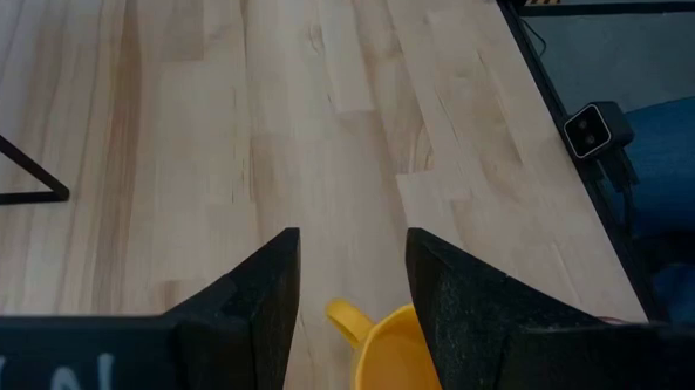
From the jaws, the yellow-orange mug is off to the right as seen in the photo.
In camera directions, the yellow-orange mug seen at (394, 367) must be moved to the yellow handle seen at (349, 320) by 39 mm left, 58 mm up and 57 mm back.
